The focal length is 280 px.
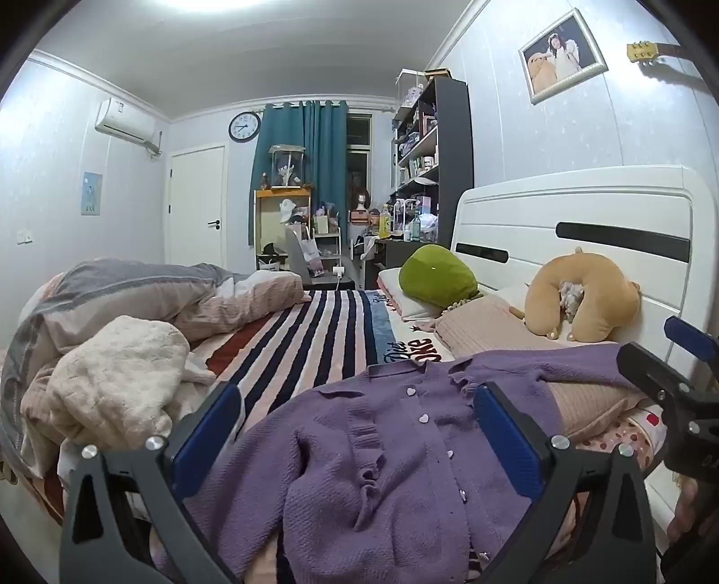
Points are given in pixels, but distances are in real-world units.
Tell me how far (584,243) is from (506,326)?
38.9 cm

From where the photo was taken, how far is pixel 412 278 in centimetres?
112.7

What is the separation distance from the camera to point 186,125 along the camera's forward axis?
2.62m

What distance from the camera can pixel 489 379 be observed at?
50.6 cm

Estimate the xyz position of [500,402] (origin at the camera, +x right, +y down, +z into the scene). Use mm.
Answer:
(57, 39, 93)

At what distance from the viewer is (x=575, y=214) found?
667 millimetres

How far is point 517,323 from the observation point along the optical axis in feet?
2.42

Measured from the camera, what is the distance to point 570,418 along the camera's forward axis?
0.34m

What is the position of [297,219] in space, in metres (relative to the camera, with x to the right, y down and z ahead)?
(-0.651, -0.897, 2.831)

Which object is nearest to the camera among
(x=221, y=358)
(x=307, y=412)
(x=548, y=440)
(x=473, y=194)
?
(x=548, y=440)

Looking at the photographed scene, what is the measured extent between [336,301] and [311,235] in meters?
1.80

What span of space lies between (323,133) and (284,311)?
260.1 centimetres

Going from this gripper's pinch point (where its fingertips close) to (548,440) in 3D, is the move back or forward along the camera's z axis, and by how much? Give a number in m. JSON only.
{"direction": "back", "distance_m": 0.064}

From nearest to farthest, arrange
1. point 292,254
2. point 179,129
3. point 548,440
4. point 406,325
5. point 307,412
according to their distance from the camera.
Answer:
point 548,440 → point 307,412 → point 406,325 → point 292,254 → point 179,129

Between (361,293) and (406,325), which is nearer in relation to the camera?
(406,325)

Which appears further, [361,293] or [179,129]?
[179,129]

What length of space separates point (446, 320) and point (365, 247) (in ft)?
5.74

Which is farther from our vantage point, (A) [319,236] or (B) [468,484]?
(A) [319,236]

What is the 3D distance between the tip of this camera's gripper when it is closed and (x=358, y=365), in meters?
0.62

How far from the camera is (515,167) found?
1134 mm

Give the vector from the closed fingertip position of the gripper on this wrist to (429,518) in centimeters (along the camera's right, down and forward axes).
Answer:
(9.1, 23.8, 12.9)

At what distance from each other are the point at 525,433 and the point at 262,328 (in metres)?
1.00

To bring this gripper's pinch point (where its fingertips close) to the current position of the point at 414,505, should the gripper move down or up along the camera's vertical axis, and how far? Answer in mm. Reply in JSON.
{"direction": "down", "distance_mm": 230}

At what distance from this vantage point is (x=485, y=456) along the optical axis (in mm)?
345

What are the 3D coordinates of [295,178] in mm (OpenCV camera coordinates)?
(-691, -1395, 2812)

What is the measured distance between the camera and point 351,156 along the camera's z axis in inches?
120.69

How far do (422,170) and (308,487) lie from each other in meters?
2.22
